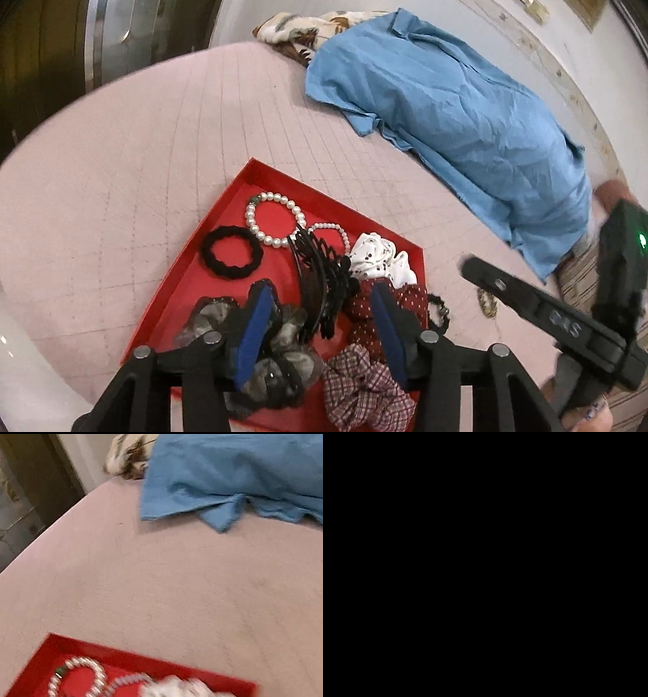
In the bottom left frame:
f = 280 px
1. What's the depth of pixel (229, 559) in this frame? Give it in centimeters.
The depth is 38.1 centimeters.
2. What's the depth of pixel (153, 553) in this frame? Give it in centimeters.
Close to 43.8 centimeters.
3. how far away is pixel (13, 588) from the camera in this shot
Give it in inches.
Roughly 19.7 inches from the viewpoint.
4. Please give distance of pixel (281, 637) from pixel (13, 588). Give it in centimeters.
Estimated: 48.5 centimeters.
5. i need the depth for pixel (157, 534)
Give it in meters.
Roughly 0.481 meters from the viewpoint.
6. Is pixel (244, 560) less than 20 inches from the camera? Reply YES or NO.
YES.
